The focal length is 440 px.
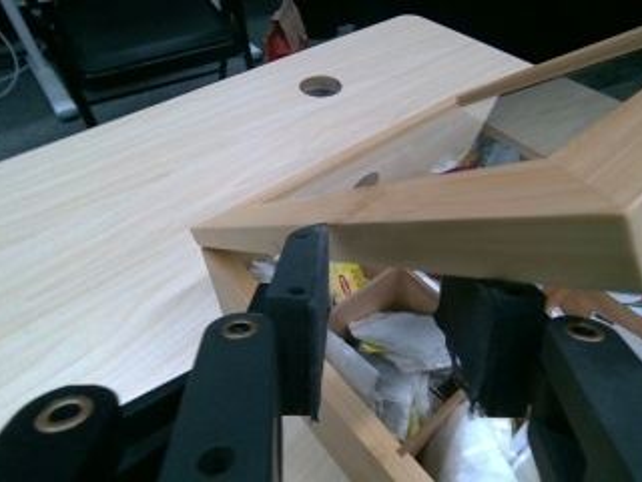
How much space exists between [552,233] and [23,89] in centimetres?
214.9

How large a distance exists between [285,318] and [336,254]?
2.12 inches

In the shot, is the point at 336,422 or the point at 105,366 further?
the point at 105,366

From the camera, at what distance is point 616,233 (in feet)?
0.196

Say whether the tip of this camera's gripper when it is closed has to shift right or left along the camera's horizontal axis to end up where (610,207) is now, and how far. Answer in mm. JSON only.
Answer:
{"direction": "right", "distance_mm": 24}

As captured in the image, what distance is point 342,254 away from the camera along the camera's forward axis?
125mm

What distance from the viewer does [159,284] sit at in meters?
0.327

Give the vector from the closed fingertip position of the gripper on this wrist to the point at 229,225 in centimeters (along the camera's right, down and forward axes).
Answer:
(-6.0, -1.5, 9.7)

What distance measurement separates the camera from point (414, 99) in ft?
1.611

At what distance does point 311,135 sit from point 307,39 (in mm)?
1461

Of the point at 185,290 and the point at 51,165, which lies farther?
the point at 51,165

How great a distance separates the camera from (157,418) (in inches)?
2.72

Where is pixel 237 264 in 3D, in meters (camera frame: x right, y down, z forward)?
(-0.045, 0.013, 0.242)

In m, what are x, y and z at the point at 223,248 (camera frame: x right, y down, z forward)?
(-0.051, 0.004, 0.233)

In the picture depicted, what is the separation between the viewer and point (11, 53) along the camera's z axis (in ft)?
6.230

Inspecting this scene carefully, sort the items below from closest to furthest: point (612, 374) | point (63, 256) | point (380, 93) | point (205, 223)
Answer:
point (612, 374), point (205, 223), point (63, 256), point (380, 93)

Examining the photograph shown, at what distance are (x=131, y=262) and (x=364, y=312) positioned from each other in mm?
198

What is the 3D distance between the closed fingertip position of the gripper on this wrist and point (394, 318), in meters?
0.124

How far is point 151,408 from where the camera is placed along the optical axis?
0.069 meters

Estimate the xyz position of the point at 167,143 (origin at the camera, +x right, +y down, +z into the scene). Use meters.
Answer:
(-0.151, -0.097, 0.443)

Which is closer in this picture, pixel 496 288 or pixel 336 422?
pixel 496 288

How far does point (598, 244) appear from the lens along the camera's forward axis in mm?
62

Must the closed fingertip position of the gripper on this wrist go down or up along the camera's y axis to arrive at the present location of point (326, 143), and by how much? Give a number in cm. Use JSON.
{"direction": "up", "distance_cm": 10.5}

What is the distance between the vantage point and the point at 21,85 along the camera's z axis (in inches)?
69.86

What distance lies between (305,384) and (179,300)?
0.257 metres

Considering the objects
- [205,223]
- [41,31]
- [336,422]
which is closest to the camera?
[336,422]

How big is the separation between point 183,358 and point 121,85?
96.2 centimetres
